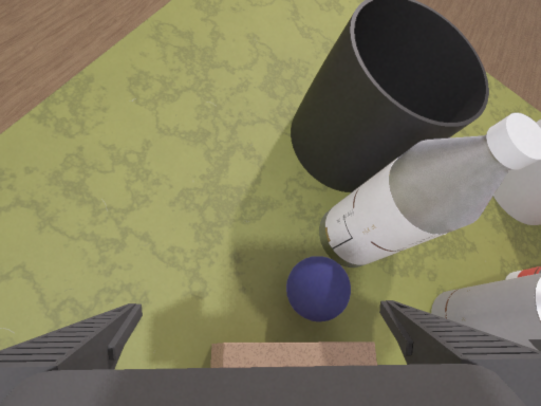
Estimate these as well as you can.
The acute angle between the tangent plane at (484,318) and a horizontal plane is 90°.
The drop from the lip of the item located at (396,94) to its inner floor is 14 cm.
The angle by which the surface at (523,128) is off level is 0°.
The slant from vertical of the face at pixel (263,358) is 90°.
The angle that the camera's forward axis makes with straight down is 28°.
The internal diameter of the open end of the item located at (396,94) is 13 cm.
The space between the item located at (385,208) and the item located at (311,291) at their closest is 2 cm.
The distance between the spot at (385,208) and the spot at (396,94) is 20 cm.
